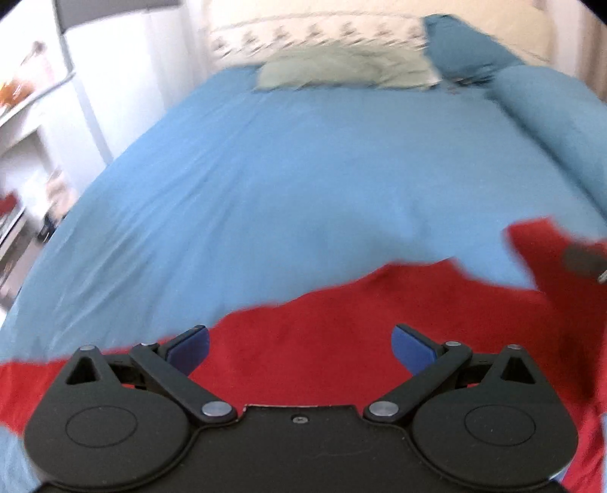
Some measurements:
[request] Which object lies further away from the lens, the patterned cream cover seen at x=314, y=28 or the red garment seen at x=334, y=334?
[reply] Of the patterned cream cover seen at x=314, y=28 and the red garment seen at x=334, y=334, the more remote from the camera is the patterned cream cover.
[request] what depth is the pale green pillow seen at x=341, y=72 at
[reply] The image puts the pale green pillow seen at x=341, y=72 at a depth of 77 cm.
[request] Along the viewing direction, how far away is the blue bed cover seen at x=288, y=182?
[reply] The distance from the camera to the blue bed cover seen at x=288, y=182 comes out to 44 cm.
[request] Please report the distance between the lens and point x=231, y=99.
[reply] The range from the camera to point x=231, y=99 is 77 cm.
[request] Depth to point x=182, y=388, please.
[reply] Looking through the camera, point x=182, y=388 is about 7 cm away.
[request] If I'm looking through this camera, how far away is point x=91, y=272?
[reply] The depth at point x=91, y=272 is 34 cm.
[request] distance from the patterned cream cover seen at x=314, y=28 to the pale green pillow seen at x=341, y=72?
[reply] The straight-line distance between the patterned cream cover seen at x=314, y=28 and the pale green pillow seen at x=341, y=72 is 41 cm.
